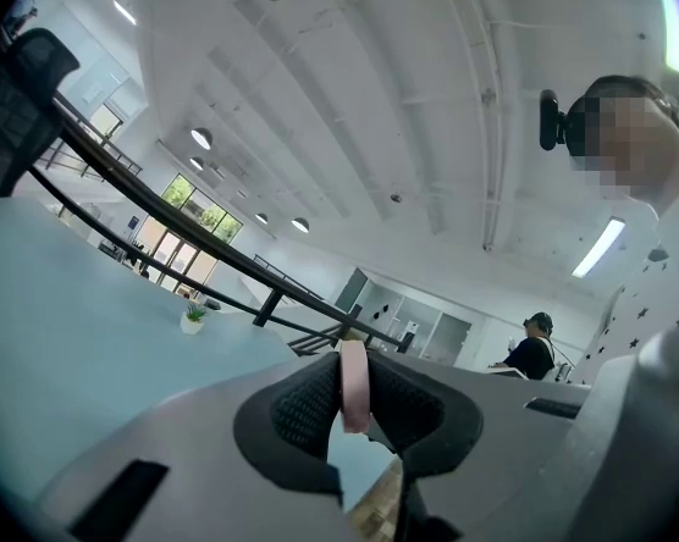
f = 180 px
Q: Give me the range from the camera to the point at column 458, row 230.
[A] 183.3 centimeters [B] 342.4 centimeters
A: B
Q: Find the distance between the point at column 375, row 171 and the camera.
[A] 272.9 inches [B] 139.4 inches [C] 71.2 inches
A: B
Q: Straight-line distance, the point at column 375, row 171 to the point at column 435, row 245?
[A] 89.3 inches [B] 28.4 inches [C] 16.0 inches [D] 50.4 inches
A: A
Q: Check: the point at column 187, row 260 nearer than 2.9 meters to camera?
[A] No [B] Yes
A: A
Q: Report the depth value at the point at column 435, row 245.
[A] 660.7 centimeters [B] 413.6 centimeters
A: B
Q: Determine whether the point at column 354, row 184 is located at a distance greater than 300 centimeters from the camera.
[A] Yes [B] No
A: A
